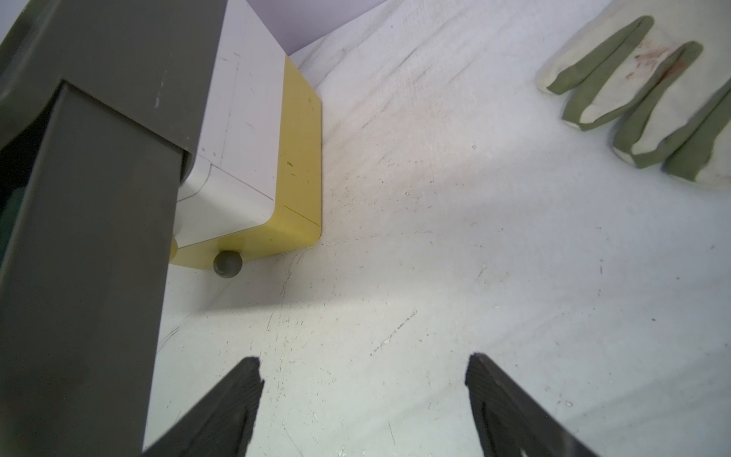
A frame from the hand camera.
Which way must you shift to be aligned with the green-fingered glove near (645, 64): left or right?
=> right
How far past the fingertips, in the pointing direction, is the green-fingered glove near (645, 64)?
=> 16.1 centimetres
up or down in the picture so the gripper points at the green-fingered glove near (645, 64)
=> up
